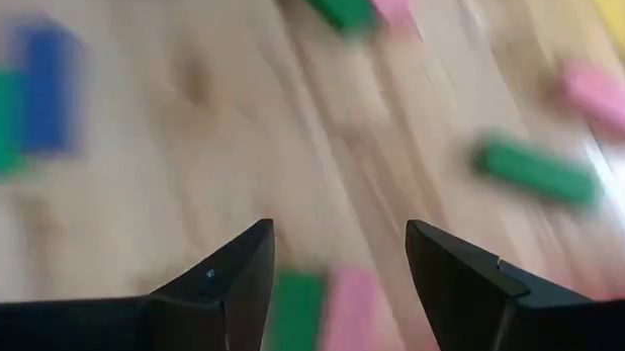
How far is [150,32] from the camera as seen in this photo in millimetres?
208

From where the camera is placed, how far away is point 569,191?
194 mm

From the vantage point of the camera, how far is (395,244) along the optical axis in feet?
0.635

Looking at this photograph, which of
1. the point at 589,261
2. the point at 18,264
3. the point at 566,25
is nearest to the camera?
the point at 18,264

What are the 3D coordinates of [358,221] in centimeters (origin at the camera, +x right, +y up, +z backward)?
(2.7, -2.7, -19.5)

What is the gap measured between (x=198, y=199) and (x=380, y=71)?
0.140 m

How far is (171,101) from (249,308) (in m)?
0.162

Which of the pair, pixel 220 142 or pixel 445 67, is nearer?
pixel 220 142

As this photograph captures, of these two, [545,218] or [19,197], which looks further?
[545,218]

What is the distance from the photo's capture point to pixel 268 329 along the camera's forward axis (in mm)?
172

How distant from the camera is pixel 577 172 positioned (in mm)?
197

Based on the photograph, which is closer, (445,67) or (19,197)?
(19,197)

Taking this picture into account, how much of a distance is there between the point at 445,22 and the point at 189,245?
22.1 centimetres

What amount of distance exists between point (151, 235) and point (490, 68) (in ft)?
0.790

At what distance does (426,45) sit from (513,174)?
0.102m

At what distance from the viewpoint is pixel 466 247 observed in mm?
84

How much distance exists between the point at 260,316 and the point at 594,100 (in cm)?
24.2

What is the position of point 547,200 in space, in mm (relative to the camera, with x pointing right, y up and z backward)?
(148, -16, -203)

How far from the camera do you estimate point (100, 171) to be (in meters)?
0.189

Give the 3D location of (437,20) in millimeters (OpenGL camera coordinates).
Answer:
(87, 108, -226)

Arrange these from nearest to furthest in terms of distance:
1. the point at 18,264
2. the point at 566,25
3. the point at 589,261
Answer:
1. the point at 18,264
2. the point at 589,261
3. the point at 566,25

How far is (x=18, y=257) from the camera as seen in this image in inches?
6.95

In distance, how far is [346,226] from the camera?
0.635 ft
